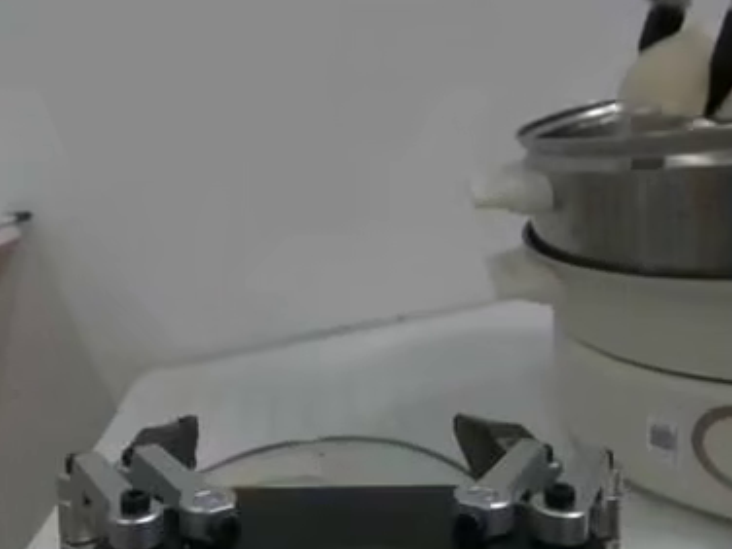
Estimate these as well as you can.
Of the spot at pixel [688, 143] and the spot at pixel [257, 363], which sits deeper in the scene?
spot at pixel [257, 363]
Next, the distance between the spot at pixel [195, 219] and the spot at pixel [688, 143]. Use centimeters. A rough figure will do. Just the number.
55
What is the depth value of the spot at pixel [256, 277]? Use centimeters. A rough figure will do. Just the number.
75
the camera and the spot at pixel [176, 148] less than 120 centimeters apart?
Yes
